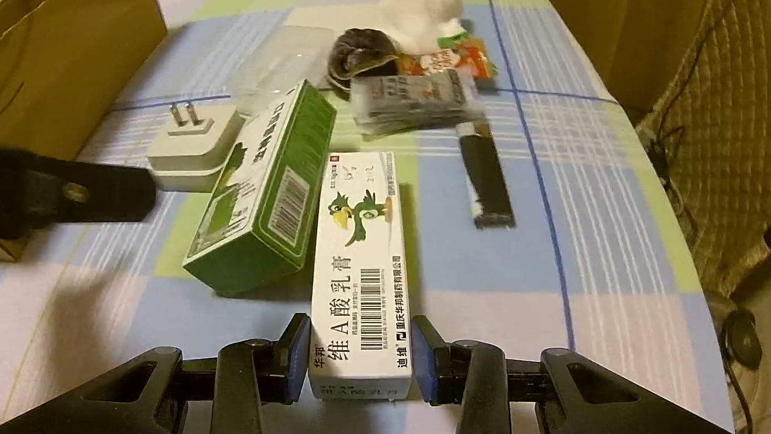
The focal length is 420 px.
Going by the picture alone, is the white carton @ <359, 298> up or down from the green bird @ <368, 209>? One word.
Down.
Is a gripper opening of 10 mm too small to fit around the white carton @ <359, 298>?
Yep.
